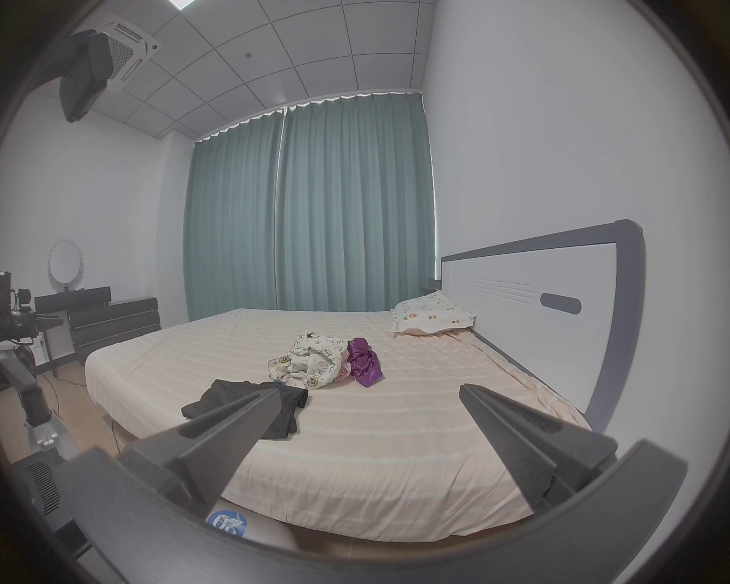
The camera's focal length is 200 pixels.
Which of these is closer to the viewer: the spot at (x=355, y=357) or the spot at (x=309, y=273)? The spot at (x=355, y=357).
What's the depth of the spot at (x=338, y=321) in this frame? ~137.5 centimeters.
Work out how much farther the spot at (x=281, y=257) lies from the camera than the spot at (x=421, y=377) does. ~144.2 centimeters.
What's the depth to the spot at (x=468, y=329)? ~98.9 centimeters.
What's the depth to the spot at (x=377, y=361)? ~70.9 centimeters.
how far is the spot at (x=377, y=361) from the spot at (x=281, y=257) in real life ~177.9 centimeters.
